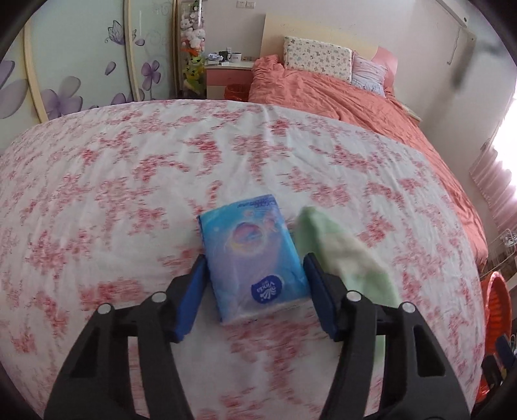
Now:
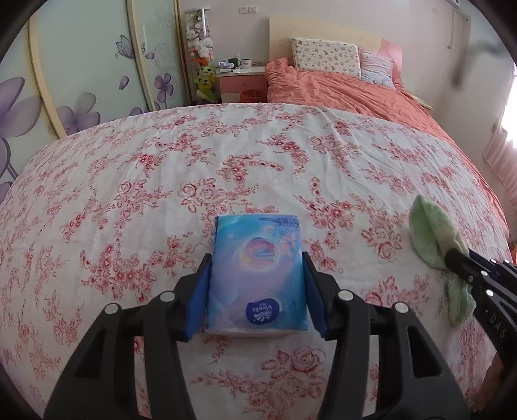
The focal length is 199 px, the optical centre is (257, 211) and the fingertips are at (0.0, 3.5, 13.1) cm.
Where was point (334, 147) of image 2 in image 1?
[257, 148]
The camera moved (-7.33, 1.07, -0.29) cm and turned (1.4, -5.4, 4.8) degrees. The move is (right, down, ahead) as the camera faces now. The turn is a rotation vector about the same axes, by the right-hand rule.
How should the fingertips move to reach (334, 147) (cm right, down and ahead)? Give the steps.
Same point in image 1: (257, 148)
Lens distortion: too large to triangulate
Depth ≈ 20.4 cm
Right of the camera ≈ 8.7 cm
Down from the camera ≈ -7.1 cm
From the fingertips = (right, down, depth) − fingertips = (8.7, -7.1, 20.4) − (0.0, 3.5, 13.1) = (8.7, -10.6, 7.3) cm
Would the fingertips close on that exact spot? no
